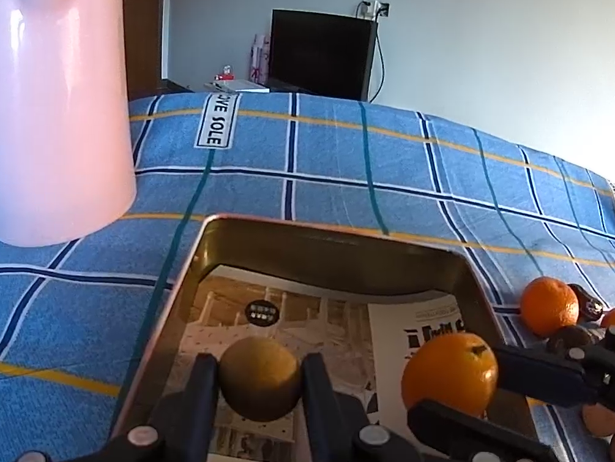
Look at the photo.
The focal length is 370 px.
Going from the paper-lined metal tray @ 330,243 to the pink kettle @ 48,95 in camera left/right, up/down and forward/back terms: 171 mm to the left, 95 mm up and 11 mm back.
Pushing the paper-lined metal tray @ 330,243 to the dull yellow-brown fruit @ 260,386 moves it, in depth from the camera, closer
Compared with the pink kettle, the dull yellow-brown fruit @ 260,386 sits to the right in the photo.
The vertical direction in the picture that takes the pink kettle to the dull yellow-brown fruit @ 260,386 is down.
